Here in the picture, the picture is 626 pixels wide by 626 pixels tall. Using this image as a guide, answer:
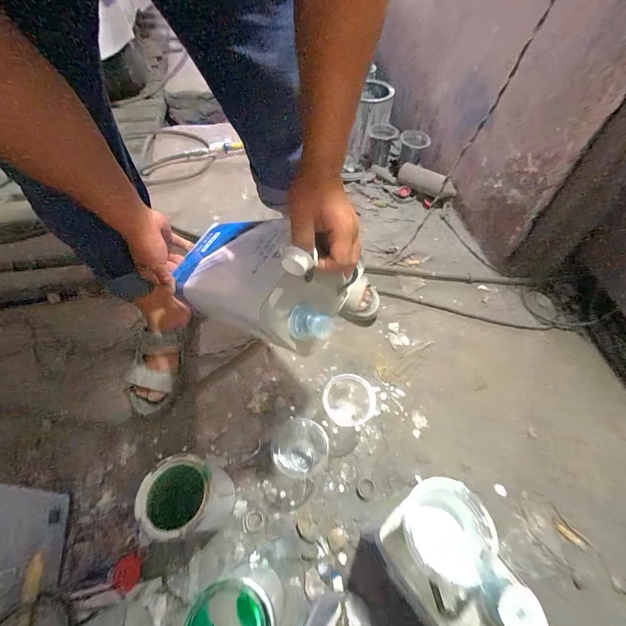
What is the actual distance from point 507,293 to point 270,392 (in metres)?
0.67

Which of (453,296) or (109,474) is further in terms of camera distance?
(453,296)

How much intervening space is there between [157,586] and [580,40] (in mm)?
1164

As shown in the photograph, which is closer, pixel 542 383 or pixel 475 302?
pixel 542 383

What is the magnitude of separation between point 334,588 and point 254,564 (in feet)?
0.43

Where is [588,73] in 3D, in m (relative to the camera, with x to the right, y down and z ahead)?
(0.489, -0.424, 0.554)

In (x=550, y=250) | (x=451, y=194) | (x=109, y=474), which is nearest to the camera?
(x=109, y=474)

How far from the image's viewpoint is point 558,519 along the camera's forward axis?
1.781 ft

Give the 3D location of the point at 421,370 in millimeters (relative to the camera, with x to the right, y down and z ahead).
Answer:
(244, 130, 707)

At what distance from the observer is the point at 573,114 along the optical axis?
0.59 m

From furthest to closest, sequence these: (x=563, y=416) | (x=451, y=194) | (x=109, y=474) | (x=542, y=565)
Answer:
(x=451, y=194) → (x=563, y=416) → (x=109, y=474) → (x=542, y=565)

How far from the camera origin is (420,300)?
0.81 meters

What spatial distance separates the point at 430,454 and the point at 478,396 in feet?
0.62

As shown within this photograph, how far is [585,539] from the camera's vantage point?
0.53m

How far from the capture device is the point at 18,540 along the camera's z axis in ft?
1.51

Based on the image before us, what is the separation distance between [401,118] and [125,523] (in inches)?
51.58

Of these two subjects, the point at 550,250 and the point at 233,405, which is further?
the point at 550,250

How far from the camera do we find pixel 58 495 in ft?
1.77

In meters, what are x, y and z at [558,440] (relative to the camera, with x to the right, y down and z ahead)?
(0.499, 0.258, 0.634)

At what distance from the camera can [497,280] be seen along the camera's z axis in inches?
33.94

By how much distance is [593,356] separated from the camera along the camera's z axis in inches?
30.18

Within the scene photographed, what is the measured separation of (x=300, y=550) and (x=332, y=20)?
683 millimetres

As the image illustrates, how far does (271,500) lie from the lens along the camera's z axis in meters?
0.56
